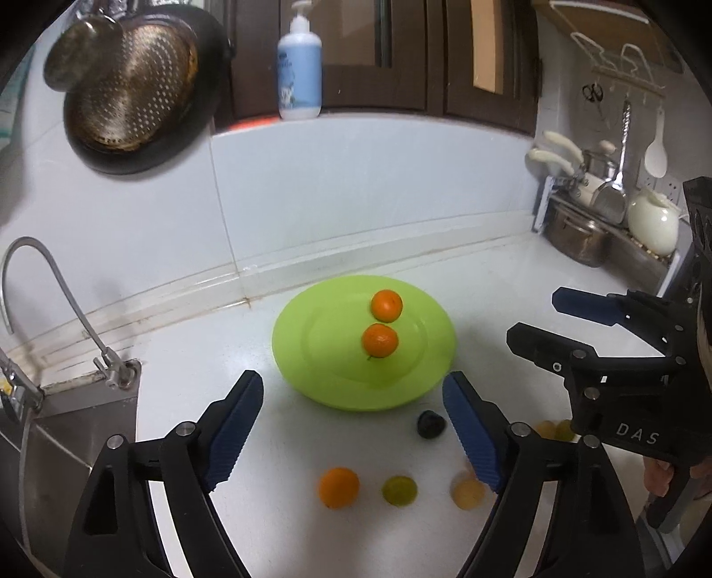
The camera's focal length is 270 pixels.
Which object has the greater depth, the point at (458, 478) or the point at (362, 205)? The point at (362, 205).
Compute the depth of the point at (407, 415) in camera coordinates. 25.4 centimeters.
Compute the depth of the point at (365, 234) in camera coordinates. 43.8 centimeters.
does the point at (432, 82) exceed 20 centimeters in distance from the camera Yes.
